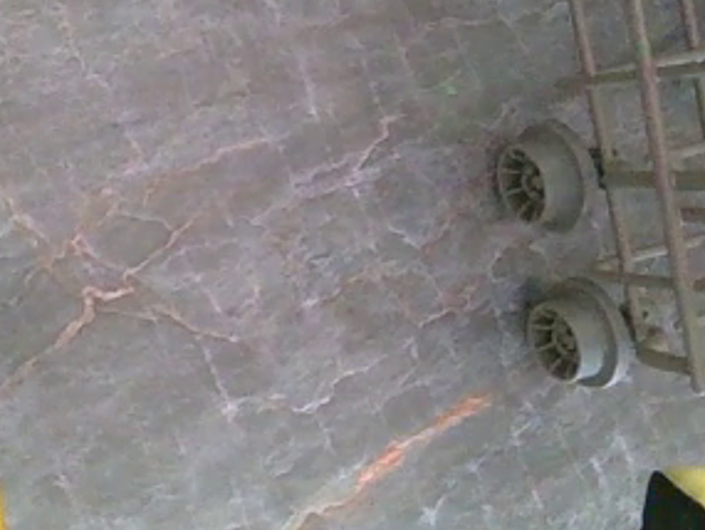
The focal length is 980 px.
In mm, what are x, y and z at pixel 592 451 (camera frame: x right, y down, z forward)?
(84, 64, 353)

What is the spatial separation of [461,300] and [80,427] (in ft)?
0.418

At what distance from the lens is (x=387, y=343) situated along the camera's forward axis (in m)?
0.313

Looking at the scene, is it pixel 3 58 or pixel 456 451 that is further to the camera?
pixel 456 451

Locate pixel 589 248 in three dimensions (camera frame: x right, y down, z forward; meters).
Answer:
(0.083, -0.006, 0.347)

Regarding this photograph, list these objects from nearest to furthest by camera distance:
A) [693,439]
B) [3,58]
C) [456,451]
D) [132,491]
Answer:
[3,58], [132,491], [456,451], [693,439]

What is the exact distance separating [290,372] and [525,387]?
0.087 m

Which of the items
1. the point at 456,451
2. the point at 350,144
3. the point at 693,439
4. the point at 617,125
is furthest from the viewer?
the point at 693,439

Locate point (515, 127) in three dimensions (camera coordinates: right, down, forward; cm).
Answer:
(5.5, -4.7, 33.0)

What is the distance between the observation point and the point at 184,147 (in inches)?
10.98

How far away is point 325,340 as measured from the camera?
30.4 centimetres

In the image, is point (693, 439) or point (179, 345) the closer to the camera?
point (179, 345)

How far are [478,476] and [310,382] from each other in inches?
2.78

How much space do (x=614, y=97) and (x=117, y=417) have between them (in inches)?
8.03

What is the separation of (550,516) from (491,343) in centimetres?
6.5

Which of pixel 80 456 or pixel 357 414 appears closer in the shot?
pixel 80 456

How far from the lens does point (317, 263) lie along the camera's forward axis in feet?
0.986

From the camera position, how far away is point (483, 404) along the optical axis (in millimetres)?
331

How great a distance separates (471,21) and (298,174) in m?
0.081

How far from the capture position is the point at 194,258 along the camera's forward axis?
283mm

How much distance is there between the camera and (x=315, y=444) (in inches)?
11.98

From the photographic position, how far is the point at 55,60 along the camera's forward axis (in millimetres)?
261

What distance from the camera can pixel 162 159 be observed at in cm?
27.6
